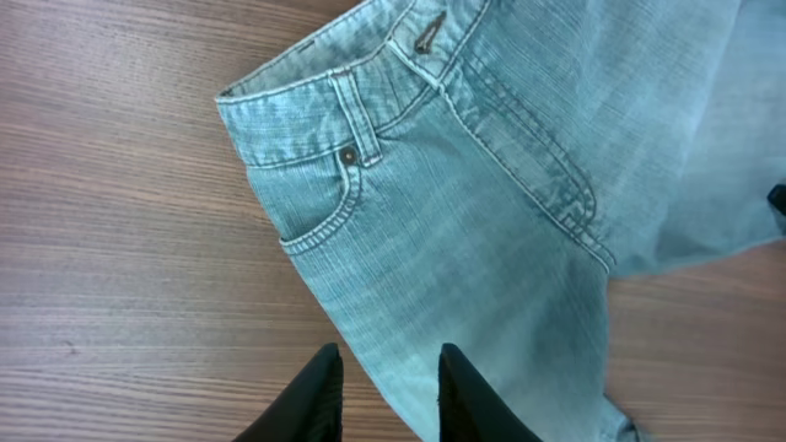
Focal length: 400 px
the denim seen at 560,139 left/right of gripper - Right.
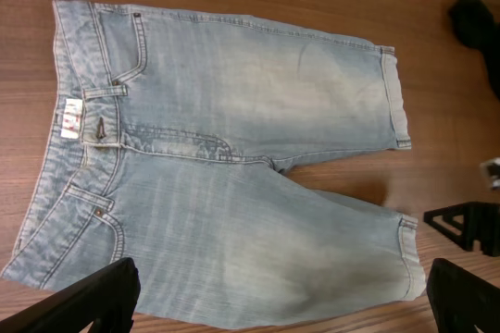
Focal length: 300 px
the denim seen at 231,97 left/right of gripper - Left.
